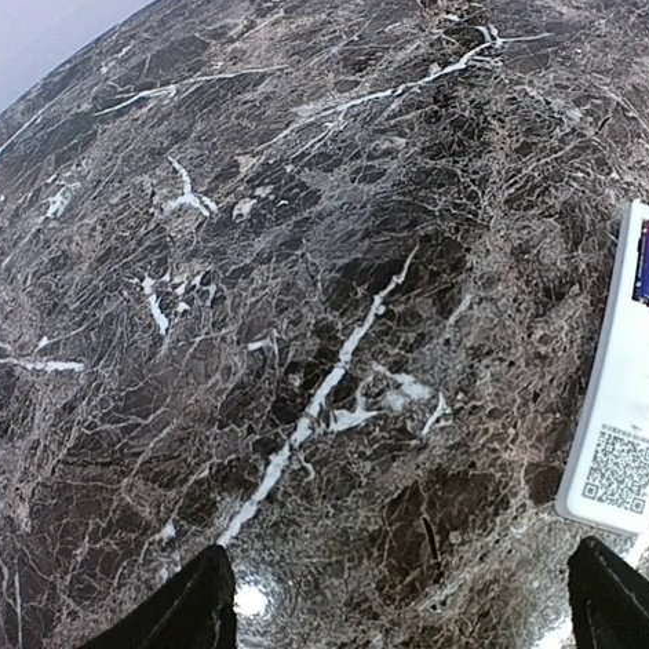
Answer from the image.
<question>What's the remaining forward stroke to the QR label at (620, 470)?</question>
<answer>5.5 centimetres in the pointing direction.</answer>
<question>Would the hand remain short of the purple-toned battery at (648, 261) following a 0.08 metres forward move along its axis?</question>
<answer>yes</answer>
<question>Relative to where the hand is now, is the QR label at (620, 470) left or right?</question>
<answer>Right, as far as I can tell.</answer>
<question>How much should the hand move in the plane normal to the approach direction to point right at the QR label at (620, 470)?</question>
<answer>To line the gripper up with the QR label at (620, 470) in its own frame, it should move 8.0 centimetres to the right and 2.4 centimetres down.</answer>
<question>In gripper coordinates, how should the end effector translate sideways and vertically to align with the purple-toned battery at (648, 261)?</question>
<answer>It's 11.1 centimetres to the right and 3.4 centimetres up in the gripper's frame.</answer>
